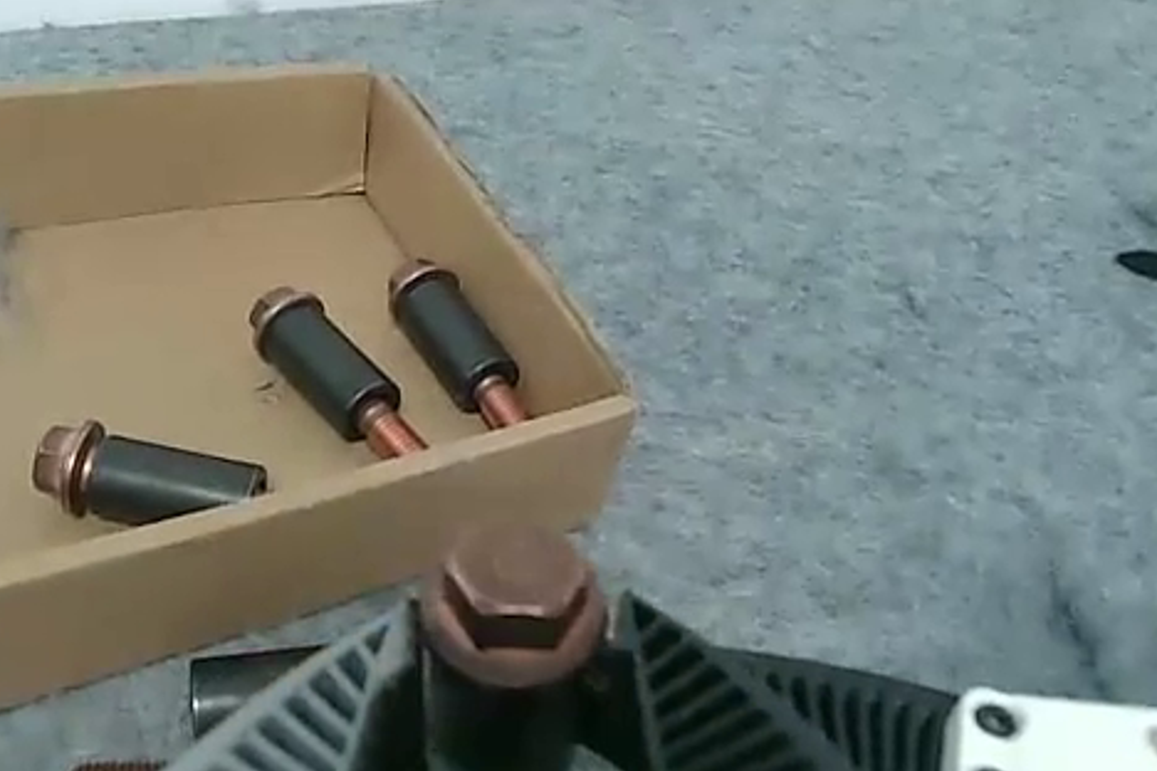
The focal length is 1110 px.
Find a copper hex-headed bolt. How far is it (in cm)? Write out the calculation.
Location: (512, 604)
Edge pixels: (512, 527), (512, 688)
Apparent size = 688 - 527 = 161 px
Physical size ≈ 1.8 cm
Distance from the camera = focal length × physical size / apparent size = 1110 × 1.8 / 161 = 12.4 cm
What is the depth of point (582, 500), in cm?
26.1
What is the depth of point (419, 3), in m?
0.451
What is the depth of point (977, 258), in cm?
37.7
